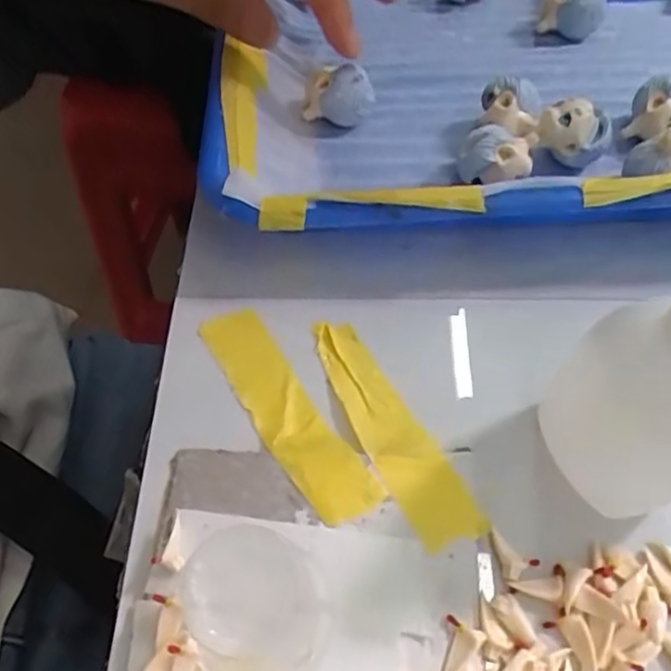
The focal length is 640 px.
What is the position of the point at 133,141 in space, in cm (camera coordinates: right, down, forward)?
(-22.8, -22.0, 73.1)

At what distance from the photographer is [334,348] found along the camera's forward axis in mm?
220

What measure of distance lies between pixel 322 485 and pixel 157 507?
0.05 meters

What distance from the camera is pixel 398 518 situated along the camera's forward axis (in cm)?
18.4

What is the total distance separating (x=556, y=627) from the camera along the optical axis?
0.559 ft

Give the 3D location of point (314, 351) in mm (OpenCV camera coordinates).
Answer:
(-7, 6, 219)

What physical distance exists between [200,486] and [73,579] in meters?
0.14

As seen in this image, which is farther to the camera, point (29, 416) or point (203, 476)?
point (29, 416)

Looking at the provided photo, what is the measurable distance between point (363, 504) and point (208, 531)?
4.5 centimetres

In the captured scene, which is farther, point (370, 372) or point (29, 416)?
point (29, 416)

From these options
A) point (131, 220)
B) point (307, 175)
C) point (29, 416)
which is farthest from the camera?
point (131, 220)

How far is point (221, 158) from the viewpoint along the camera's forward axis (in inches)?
9.16

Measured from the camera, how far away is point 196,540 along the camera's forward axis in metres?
0.18

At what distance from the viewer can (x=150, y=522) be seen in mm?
188

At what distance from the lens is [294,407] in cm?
20.7

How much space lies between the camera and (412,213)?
217 millimetres

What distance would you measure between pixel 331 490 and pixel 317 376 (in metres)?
0.04

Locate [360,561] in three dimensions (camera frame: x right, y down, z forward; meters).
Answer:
(0.007, 0.062, 0.178)

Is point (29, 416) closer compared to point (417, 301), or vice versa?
point (417, 301)

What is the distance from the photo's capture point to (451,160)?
0.843 feet

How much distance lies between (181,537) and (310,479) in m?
0.04

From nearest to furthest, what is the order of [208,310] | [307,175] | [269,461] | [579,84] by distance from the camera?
1. [269,461]
2. [208,310]
3. [307,175]
4. [579,84]

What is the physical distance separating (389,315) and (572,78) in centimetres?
14.6
